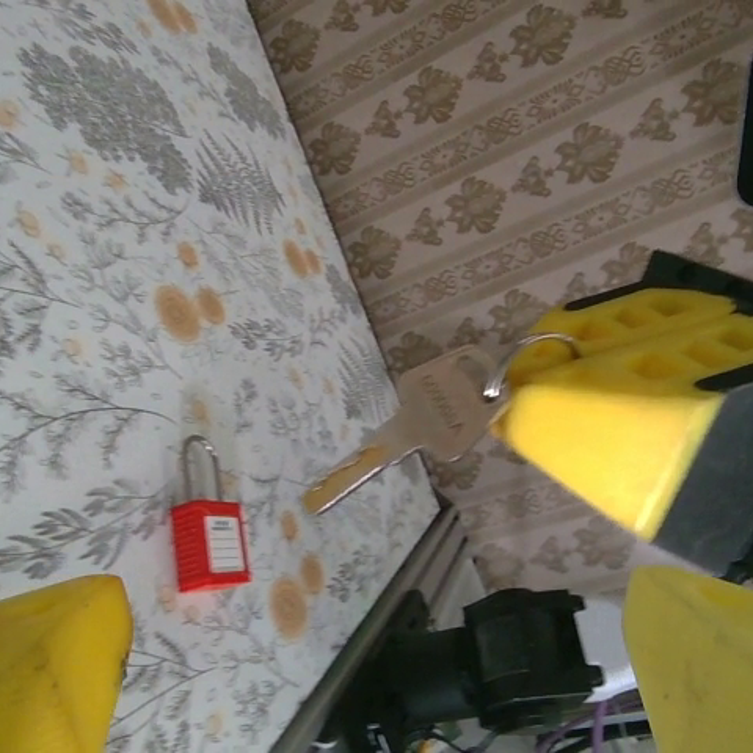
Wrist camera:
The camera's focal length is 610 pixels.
Query: If a sonar at the camera pinged, whose echo would come back last, the padlock or the thin key seen at column 443, row 416?
Result: the padlock
Query: If the thin key seen at column 443, row 416 and the padlock swapped places, which one would move rightward in the picture, the thin key seen at column 443, row 416 or the padlock?
Result: the padlock
Query: If you pan a magnifier upward starting at the photo's bottom edge, which of the padlock or the thin key seen at column 443, row 416 does it pass over first?
Result: the padlock
Query: After an up-down flip of the picture, where would the padlock sit relative to the thin key seen at column 443, row 416: right or left?
Result: left
Query: If the camera may only move in a straight line, which of the padlock or the thin key seen at column 443, row 416 is the shorter trip to bump?
Result: the thin key
